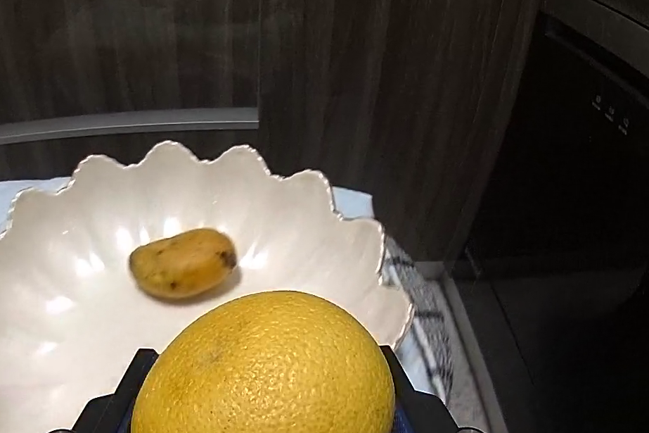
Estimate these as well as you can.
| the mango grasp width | 4.5 cm |
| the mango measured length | 7.2 cm |
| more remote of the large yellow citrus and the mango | The mango |
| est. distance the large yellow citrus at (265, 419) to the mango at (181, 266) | 21.4 cm |
